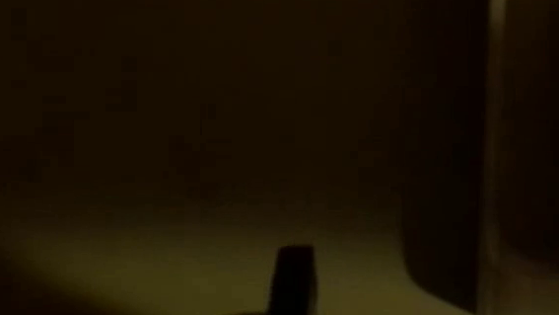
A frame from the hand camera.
From the point at (468, 194), how far is the wooden bar at (539, 162)? Report lengths in cm. A rough figure will do. They're about 2 cm apart.
Guess how far the wooden bar at (539, 162) is from the lens. Report lengths in cm. A rough figure will do. The camera is 16 cm from the wooden bar at (539, 162).
Of the point at (525, 73) and the point at (119, 55), which is a longer way from the camera? The point at (119, 55) is further away.
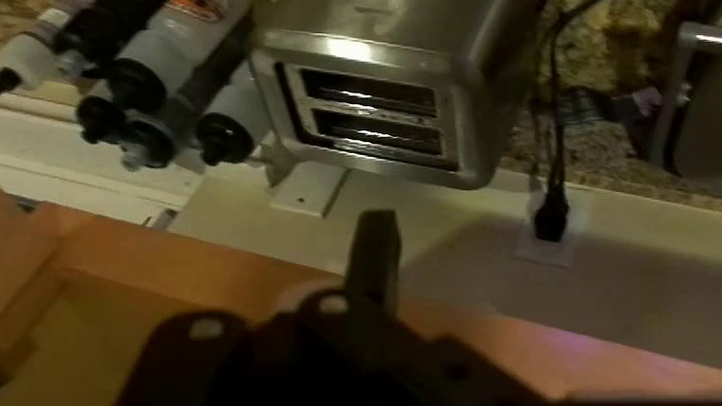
From the point at (97, 297), how far is the pale bottle at (176, 32)? Report lengths in cm. A rough figure will do. They're about 48 cm apart.
Guess how far the pale bottle at (176, 32) is from the lens. Report lengths in cm. A rough figure will do. The camera is 86 cm from the pale bottle at (176, 32).
Of the point at (274, 338) and the toaster at (407, 25), which is a longer way from the camera? The toaster at (407, 25) is further away.
